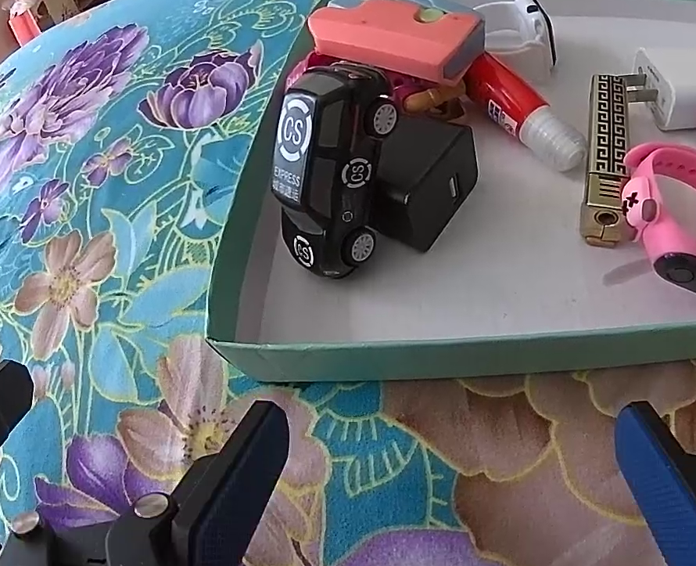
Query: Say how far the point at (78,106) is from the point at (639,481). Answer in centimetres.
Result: 42.1 centimetres
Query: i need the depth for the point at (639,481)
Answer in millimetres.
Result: 84 millimetres
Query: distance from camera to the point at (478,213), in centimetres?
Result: 17.4 centimetres
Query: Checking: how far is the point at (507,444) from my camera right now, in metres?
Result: 0.130 metres
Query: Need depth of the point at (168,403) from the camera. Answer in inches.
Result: 6.6 inches
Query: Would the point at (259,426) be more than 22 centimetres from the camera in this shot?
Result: nope
